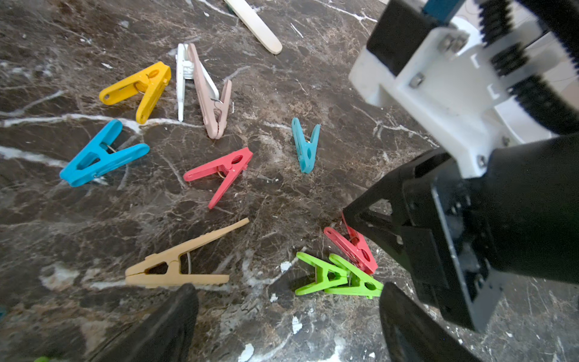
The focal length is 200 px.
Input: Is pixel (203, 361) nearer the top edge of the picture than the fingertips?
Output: No.
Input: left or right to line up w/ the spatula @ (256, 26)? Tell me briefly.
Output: Left, that's it.
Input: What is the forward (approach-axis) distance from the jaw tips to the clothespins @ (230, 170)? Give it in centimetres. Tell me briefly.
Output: Roughly 9cm ahead of the tips.
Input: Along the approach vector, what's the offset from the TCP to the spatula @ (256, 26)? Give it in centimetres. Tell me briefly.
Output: About 24cm.
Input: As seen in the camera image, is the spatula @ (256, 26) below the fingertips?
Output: No.
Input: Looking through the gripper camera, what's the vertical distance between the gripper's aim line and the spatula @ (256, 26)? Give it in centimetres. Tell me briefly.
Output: Target offset 13cm up.
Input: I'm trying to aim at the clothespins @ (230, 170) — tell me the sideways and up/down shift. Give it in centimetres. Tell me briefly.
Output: Just 5cm to the left and 2cm up.
